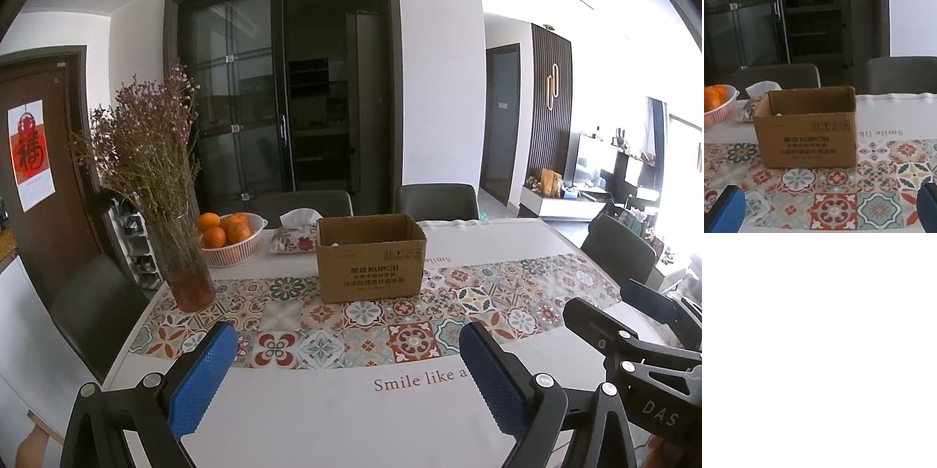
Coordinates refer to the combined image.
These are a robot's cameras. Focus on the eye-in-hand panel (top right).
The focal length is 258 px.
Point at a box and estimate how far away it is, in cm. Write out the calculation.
Pixel: (806, 128)
Edge pixels: (755, 129), (855, 126)
Apparent size = √((855 − 755)² + (129 − 126)²) = 100 px
Actual size ≈ 23.0 cm
Distance = focal length × actual size / apparent size = 258 × 23.0 / 100 = 59.3 cm
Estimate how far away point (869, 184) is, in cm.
56.9
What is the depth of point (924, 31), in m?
1.61
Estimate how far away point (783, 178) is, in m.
0.61
